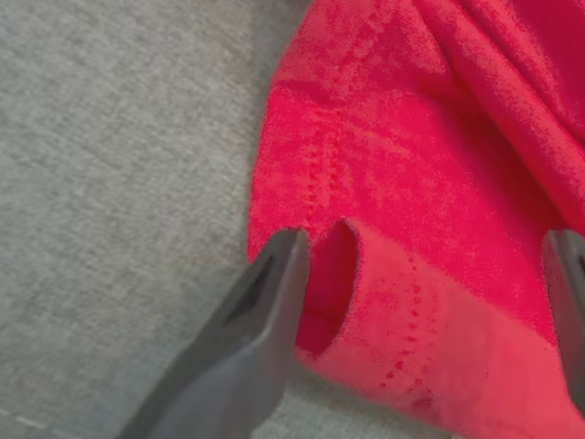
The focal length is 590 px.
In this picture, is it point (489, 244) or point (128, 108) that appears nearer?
point (128, 108)

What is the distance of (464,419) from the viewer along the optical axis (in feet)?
0.405

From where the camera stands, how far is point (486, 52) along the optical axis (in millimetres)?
112

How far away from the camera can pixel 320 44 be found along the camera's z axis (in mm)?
107

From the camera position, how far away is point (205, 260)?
0.116 metres

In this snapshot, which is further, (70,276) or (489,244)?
(489,244)

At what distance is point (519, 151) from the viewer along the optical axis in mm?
122

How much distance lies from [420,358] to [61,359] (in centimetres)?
6.5

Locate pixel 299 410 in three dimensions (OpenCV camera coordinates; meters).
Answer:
(0.002, 0.041, 0.125)

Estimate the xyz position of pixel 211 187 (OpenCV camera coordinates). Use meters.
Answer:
(-0.015, -0.006, 0.116)

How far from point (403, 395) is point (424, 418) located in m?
0.013

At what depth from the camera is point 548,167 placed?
0.120m

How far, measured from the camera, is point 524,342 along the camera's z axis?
0.129 metres

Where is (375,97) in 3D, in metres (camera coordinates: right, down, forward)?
(0.018, -0.025, 0.121)

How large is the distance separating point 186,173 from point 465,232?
0.204 ft

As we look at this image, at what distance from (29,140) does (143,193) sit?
20 millimetres

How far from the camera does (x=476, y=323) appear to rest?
0.391 ft

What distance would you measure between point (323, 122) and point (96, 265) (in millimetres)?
50

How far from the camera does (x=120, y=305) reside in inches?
4.46

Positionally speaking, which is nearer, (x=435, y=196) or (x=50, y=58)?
(x=50, y=58)
